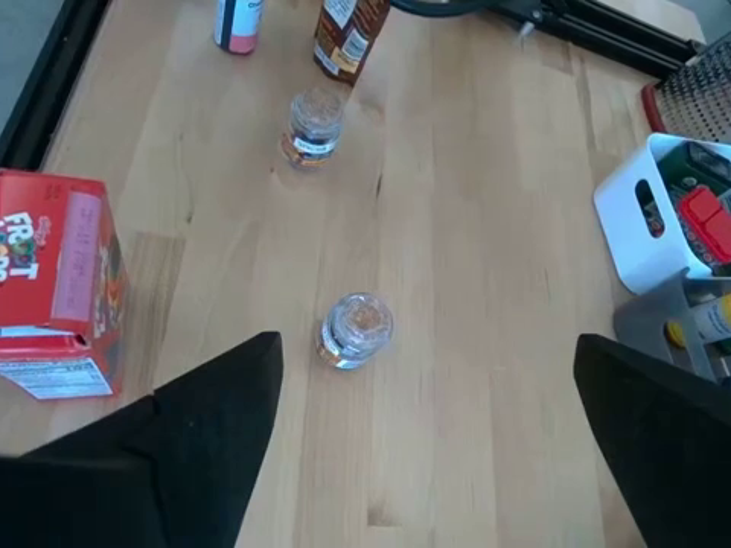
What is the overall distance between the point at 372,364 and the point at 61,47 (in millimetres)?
326

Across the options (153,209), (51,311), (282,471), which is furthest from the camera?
(153,209)

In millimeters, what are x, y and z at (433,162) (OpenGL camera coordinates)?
(62, 102, -448)

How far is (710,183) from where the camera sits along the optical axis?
446 millimetres

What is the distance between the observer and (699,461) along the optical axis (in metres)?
0.069

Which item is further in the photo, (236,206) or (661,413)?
(236,206)

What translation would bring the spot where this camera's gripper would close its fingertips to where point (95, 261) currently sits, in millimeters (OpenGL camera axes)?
(-126, 23, -98)

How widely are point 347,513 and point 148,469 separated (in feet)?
0.926

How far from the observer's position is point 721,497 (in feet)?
0.212

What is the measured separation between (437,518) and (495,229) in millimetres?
244

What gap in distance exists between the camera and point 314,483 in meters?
0.311

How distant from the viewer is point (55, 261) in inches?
7.62

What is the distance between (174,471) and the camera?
0.211 ft

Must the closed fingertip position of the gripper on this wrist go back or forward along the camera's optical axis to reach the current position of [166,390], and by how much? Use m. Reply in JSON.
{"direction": "back", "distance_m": 0.031}

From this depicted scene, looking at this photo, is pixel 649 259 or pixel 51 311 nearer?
pixel 51 311

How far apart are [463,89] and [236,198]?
10.66 inches

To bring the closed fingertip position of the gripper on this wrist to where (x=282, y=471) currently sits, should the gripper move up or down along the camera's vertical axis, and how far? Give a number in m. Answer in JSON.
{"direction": "down", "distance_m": 0.104}

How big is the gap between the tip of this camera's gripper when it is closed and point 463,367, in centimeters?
28.0

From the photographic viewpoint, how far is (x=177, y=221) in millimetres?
349

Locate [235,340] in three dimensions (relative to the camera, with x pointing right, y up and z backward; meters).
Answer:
(-0.085, -0.044, -0.330)

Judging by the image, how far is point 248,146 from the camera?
0.391 metres

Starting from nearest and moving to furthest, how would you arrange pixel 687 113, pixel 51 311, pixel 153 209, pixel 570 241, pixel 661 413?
1. pixel 661 413
2. pixel 51 311
3. pixel 153 209
4. pixel 570 241
5. pixel 687 113

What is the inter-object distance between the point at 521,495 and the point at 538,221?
0.243 metres

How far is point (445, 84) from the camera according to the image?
49.4 cm

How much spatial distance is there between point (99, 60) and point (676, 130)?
0.607 metres

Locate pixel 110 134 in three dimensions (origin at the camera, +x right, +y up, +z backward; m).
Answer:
(-0.181, 0.099, -0.358)

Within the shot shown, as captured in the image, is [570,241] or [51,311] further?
[570,241]
